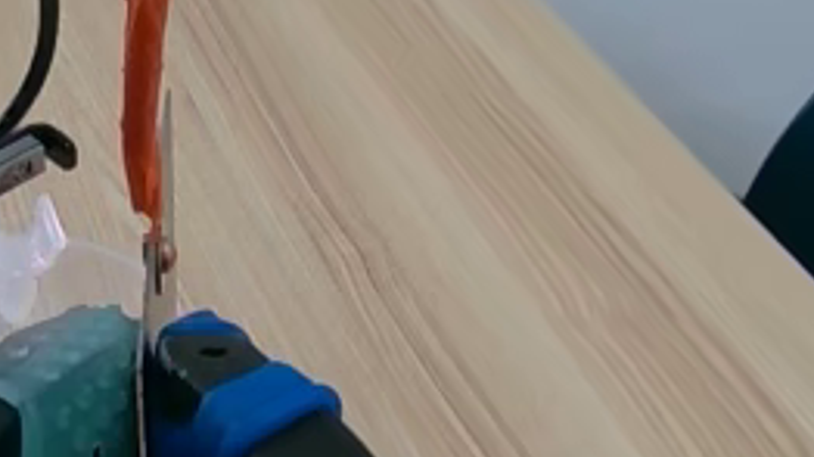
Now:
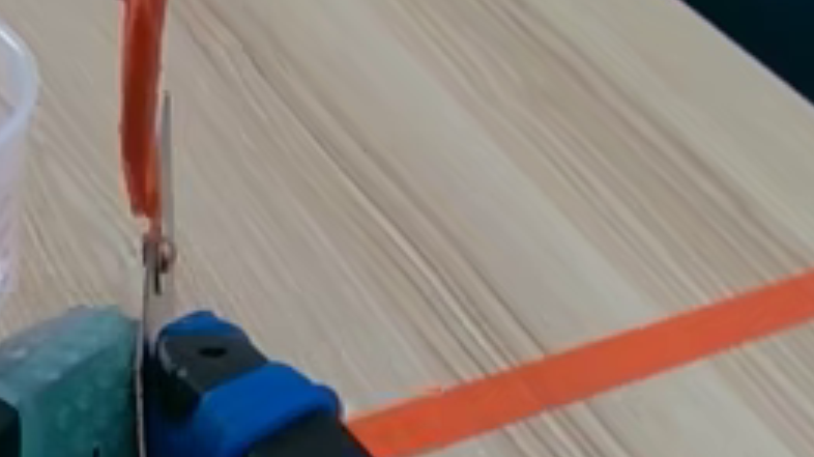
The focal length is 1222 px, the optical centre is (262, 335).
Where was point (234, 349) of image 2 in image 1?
on the gripper
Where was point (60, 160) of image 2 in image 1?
hidden
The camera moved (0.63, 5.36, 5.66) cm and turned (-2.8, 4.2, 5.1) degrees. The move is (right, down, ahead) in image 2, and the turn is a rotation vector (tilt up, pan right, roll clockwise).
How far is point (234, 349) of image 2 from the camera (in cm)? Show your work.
Match in image 1: it moves with the camera, so can't triangulate
Estimated depth ≈ 11.3 cm
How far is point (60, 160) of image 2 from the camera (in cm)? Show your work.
Match in image 1: hidden, so can't triangulate
Estimated depth ≈ 44.7 cm
